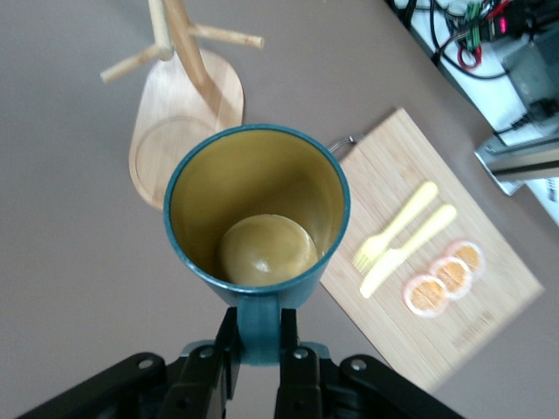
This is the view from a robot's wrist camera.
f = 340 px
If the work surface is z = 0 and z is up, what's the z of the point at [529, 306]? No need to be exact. Its height is 0 centimetres.
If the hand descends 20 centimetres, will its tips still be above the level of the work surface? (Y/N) Y
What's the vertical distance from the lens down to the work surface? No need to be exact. The camera is at 46 centimetres.
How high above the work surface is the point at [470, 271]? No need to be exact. It's 2 centimetres up.
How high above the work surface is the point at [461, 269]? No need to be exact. Its height is 2 centimetres.
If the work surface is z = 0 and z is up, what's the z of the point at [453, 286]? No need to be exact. It's 2 centimetres up.
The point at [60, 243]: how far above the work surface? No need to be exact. Its height is 0 centimetres.
